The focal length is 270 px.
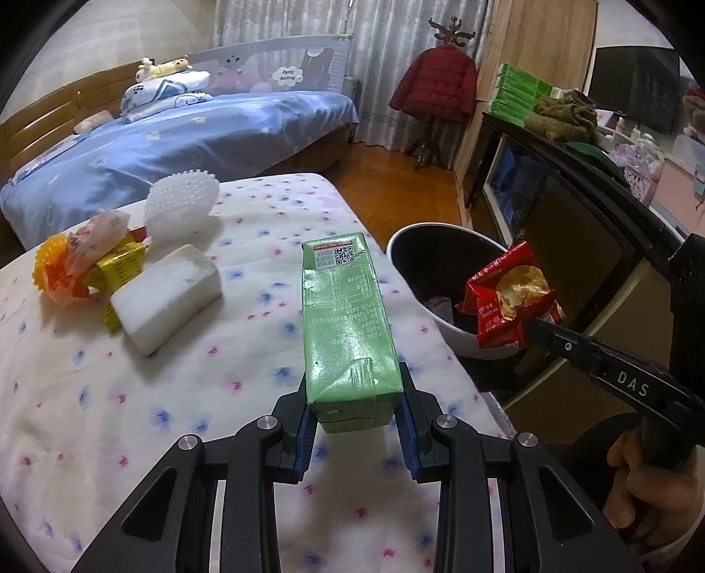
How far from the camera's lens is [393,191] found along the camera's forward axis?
5.051 feet

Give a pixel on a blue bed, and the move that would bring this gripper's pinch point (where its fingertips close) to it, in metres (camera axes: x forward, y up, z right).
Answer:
(176, 145), offset (0.309, 0.389, -0.405)

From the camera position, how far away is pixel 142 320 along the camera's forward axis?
135 millimetres

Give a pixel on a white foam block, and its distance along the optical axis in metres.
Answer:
(165, 295), 0.149 metres

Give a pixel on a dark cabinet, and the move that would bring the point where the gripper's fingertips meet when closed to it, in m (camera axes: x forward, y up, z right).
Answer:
(573, 212), offset (0.220, 0.196, 0.383)

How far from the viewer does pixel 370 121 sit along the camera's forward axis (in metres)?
2.091

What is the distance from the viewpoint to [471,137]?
150.8cm

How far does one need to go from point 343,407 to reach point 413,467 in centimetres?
3.2

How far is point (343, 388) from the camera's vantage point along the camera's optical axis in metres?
0.088

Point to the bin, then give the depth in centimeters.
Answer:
(444,326), 21.8 centimeters

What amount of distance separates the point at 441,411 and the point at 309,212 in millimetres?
256

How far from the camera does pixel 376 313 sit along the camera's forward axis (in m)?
0.108

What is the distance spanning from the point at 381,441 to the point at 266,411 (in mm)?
66

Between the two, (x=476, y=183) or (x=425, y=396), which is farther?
(x=476, y=183)

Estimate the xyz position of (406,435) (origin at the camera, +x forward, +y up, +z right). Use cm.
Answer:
(8.0, -4.2, 1.6)

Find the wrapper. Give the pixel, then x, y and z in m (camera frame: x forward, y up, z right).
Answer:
[506,295], at (0.171, 0.006, 0.104)

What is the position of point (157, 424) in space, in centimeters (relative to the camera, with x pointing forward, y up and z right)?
(11.8, -7.1, -11.7)

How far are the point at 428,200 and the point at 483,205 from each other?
0.567 metres

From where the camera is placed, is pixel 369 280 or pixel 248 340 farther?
pixel 248 340

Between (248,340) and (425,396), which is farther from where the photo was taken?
(248,340)

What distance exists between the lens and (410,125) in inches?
80.80

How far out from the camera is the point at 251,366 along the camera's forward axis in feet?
0.517

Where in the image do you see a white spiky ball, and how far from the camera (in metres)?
(180, 203), 0.202 metres
